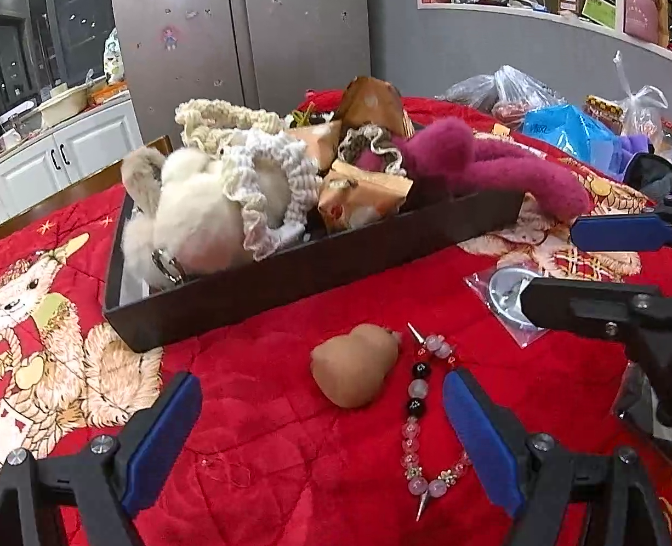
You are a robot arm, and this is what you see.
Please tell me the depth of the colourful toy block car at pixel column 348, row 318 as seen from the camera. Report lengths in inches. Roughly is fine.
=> Not in view.
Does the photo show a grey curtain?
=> No.
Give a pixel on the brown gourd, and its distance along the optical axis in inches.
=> column 353, row 371, 5 inches
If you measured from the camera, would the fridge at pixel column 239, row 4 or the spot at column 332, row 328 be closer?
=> The spot at column 332, row 328.
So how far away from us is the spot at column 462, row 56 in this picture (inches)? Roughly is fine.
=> Roughly 31 inches.
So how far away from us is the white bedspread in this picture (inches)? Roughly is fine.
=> Not found.
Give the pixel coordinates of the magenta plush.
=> column 514, row 167
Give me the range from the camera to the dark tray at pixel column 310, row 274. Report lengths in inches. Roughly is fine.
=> Roughly 8 inches.
